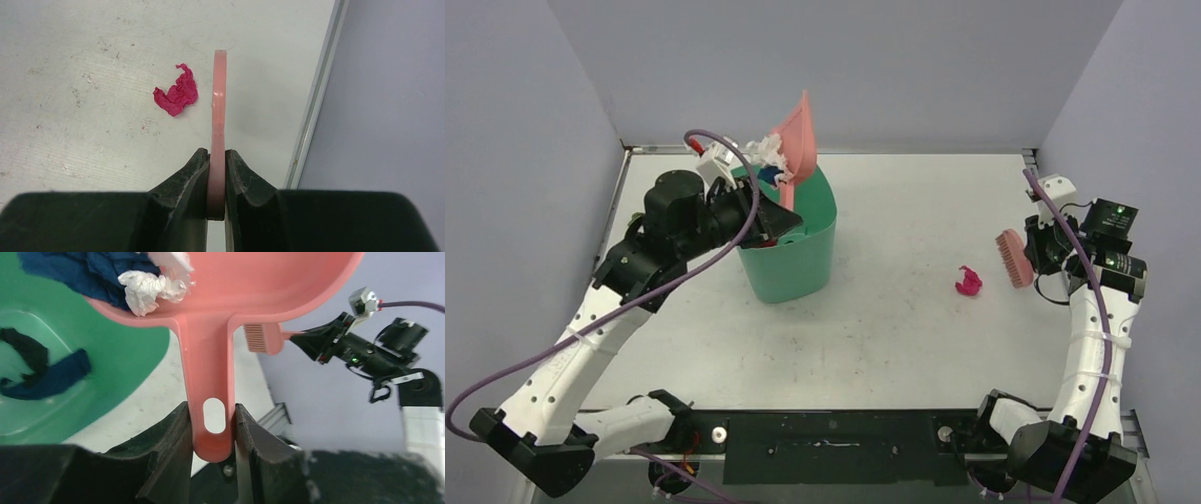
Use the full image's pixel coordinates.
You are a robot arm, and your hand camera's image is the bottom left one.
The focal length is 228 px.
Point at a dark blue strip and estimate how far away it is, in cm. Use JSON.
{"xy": [52, 375], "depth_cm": 38.5}
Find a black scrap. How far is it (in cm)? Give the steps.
Location: (26, 352)
Edge pixels: (15, 329), (41, 376)
Apparent span = sqrt((41 - 15)**2 + (376 - 329)**2) = 54 px
Physical span ~ 8.3 cm
Depth = focal length * physical span / apparent span = 228 * 8.3 / 54 = 35.0 cm
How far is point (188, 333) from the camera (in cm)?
11.3
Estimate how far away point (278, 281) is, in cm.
11.6
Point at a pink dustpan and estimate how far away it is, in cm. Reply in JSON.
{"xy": [261, 289], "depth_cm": 11.9}
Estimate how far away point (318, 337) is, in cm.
47.5
